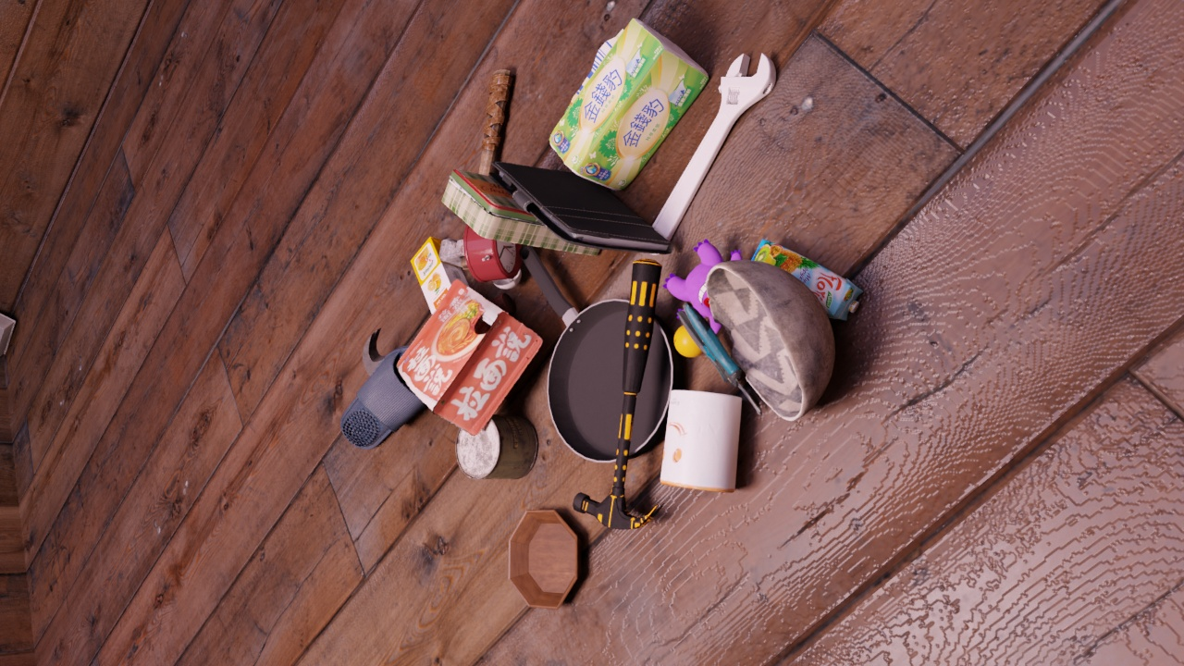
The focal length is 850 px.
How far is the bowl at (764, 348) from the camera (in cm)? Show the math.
Edge pixels: (726, 261), (803, 416)
True size across the view: about 17.8 cm
Size in pixels = sqrt((803 - 726)^2 + (416 - 261)^2) = 173 px
Distance from the camera = focal length * true size / size in pixels = 850 * 17.8 / 173 = 87.5 cm
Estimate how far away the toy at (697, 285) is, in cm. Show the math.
Edge pixels: (739, 251), (692, 306)
True size across the view: about 8.4 cm
Size in pixels = sqrt((739 - 692)^2 + (306 - 251)^2) = 72 px
Distance from the camera = focal length * true size / size in pixels = 850 * 8.4 / 72 = 99.2 cm
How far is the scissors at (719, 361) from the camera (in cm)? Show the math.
Edge pixels: (682, 304), (760, 414)
True size across the view: about 15.2 cm
Size in pixels = sqrt((760 - 682)^2 + (414 - 304)^2) = 135 px
Distance from the camera = focal length * true size / size in pixels = 850 * 15.2 / 135 = 95.7 cm
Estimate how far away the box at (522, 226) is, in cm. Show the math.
Edge pixels: (455, 169), (583, 254)
True size across the view: about 19.9 cm
Size in pixels = sqrt((583 - 455)^2 + (254 - 169)^2) = 154 px
Distance from the camera = focal length * true size / size in pixels = 850 * 19.9 / 154 = 109.8 cm
